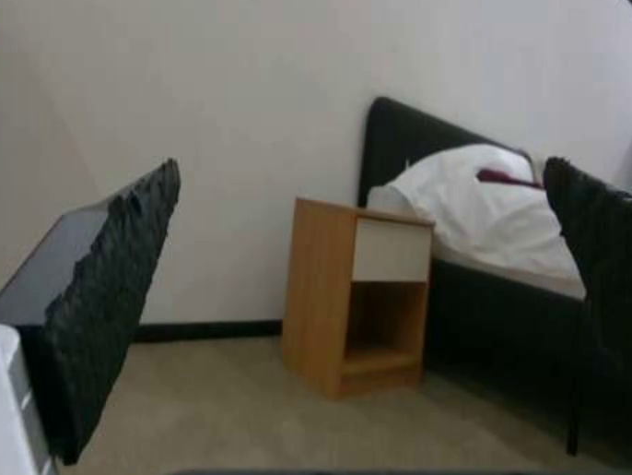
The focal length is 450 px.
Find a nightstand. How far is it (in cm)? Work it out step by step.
Location: (365, 333)
Endpoints: (286, 295), (426, 307)
Span in the image = sqrt((426 - 286)^2 + (307 - 295)^2) = 141 px
Real span ≈ 49.0 cm
Distance = focal length * real span / span in the image = 450 * 49.0 / 141 = 156.4 cm
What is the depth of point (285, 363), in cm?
155.0
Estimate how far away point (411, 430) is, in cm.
124.1
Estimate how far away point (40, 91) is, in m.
1.327
